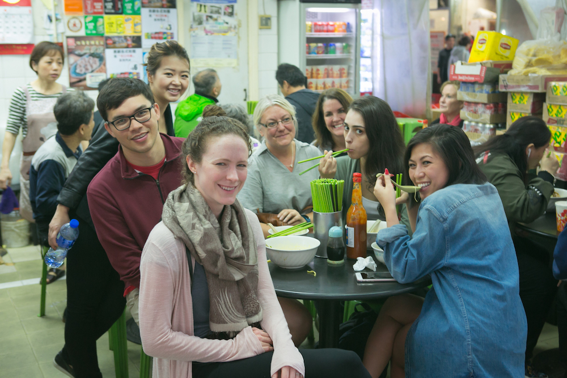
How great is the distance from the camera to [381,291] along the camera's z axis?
182 centimetres

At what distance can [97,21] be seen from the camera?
536 centimetres

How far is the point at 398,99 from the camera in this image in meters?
6.30

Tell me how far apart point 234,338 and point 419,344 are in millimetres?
711

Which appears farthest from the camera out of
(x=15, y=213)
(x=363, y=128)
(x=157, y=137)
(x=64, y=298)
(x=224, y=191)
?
(x=15, y=213)

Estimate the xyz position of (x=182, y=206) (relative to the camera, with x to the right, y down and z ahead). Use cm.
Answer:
(-33, 6, 159)

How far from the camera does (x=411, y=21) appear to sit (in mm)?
5988

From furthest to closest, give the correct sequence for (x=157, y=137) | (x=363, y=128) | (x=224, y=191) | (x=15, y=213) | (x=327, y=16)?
(x=327, y=16)
(x=15, y=213)
(x=363, y=128)
(x=157, y=137)
(x=224, y=191)

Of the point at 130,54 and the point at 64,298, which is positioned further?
the point at 130,54

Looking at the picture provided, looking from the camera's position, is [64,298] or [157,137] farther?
[64,298]

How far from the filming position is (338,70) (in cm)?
695

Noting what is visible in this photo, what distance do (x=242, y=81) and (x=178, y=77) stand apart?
148 inches

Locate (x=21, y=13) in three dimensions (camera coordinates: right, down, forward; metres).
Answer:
(-2.66, -1.78, 4.94)

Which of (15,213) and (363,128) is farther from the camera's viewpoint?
(15,213)

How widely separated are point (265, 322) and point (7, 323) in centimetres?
252

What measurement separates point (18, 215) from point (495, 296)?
469 centimetres

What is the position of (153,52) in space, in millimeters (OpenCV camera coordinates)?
(-692, -729, 2598)

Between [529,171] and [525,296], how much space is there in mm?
1304

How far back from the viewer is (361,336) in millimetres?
2473

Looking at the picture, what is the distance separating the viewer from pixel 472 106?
4.24 metres

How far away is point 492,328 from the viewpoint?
172cm

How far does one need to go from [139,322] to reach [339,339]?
1.26 m

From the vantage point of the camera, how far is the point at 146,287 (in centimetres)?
150
